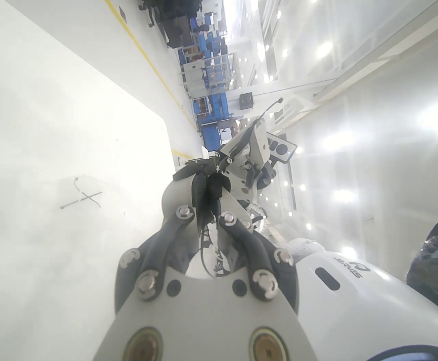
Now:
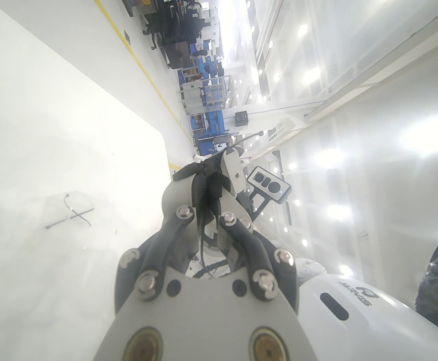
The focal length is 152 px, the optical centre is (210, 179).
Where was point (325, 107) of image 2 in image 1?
[337, 85]
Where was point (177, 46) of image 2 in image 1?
[176, 21]
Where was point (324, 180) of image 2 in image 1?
[332, 164]
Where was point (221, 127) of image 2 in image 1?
[225, 111]
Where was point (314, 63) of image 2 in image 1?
[327, 35]
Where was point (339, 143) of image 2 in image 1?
[349, 125]
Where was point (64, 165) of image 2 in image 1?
[70, 150]
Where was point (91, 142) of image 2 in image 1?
[94, 128]
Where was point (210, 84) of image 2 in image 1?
[212, 63]
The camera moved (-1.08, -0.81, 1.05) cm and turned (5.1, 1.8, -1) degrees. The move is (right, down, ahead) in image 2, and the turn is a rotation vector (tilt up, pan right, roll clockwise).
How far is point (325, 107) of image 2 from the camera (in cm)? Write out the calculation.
Match in image 1: (337, 85)
Lens distortion: small
With the camera's turn undone = (337, 85) rotated by (-5.1, -1.8, 1) degrees = (325, 107)
Parallax in x = 325 − 325 = 0 px, too small to triangulate
Depth ≈ 426.7 cm
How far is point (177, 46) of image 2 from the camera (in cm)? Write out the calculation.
Match in image 1: (176, 21)
Lens distortion: small
With the camera's turn undone = (176, 21) rotated by (-5.1, -1.8, 1) degrees = (176, 45)
Parallax in x = 176 − 177 = -1 px, too small to triangulate
Depth ≈ 325.5 cm
